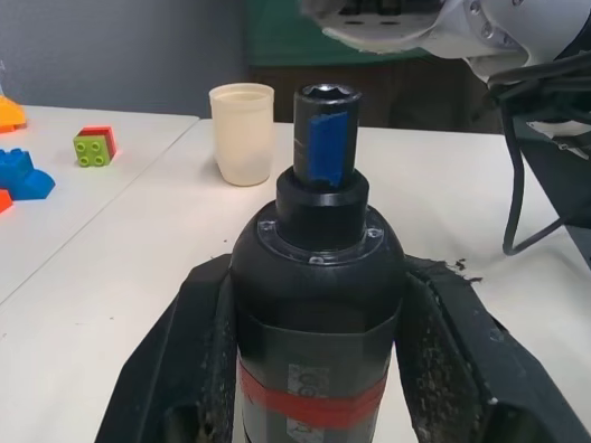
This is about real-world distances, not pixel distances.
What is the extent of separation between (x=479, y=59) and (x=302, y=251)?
207mm

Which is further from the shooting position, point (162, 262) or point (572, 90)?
point (162, 262)

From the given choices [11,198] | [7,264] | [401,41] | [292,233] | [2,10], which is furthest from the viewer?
[2,10]

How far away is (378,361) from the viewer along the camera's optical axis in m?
0.082

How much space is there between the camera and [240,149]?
421 mm

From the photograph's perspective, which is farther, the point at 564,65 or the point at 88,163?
the point at 88,163

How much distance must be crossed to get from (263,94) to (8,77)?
2.159 feet

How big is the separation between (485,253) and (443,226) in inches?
1.73

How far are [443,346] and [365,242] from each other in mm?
21

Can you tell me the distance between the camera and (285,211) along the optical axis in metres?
0.074

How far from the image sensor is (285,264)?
0.240 ft

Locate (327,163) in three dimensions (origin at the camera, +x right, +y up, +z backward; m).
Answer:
(0.005, 0.009, -0.069)

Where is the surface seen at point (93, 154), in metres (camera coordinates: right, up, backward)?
(-0.227, 0.075, -0.485)

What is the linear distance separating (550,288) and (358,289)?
11.43 inches

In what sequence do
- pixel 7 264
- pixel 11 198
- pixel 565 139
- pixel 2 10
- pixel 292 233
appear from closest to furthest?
pixel 292 233 → pixel 565 139 → pixel 7 264 → pixel 11 198 → pixel 2 10

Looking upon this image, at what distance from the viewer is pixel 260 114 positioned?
40.9 centimetres

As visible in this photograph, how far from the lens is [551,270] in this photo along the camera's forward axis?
325 millimetres

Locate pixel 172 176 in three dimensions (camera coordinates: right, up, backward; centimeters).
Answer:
(-13.1, 4.8, -46.6)

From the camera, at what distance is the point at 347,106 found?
0.066 meters

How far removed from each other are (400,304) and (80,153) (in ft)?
1.595

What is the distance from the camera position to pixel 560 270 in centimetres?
32.5

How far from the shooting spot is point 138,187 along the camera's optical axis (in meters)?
0.443

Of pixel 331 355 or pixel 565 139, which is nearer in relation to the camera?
pixel 331 355
